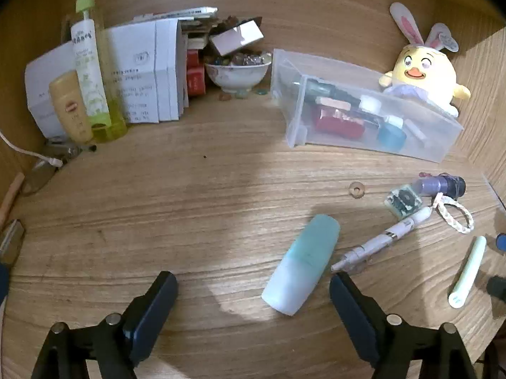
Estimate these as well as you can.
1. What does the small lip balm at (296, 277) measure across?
2.4 centimetres.
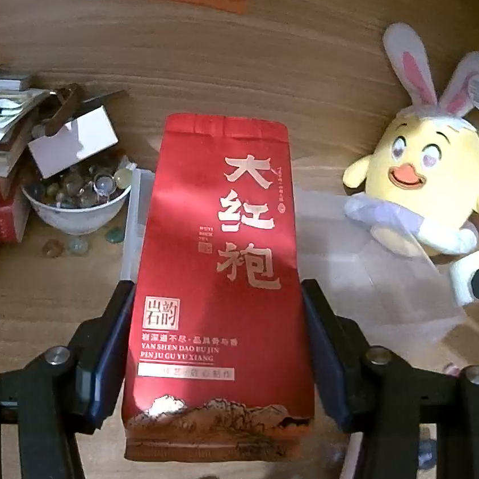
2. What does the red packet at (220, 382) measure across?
5.2 centimetres.
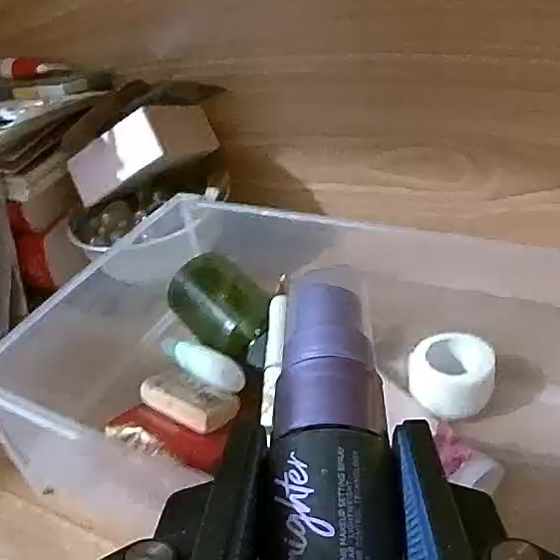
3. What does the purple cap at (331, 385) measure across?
1.9 centimetres.
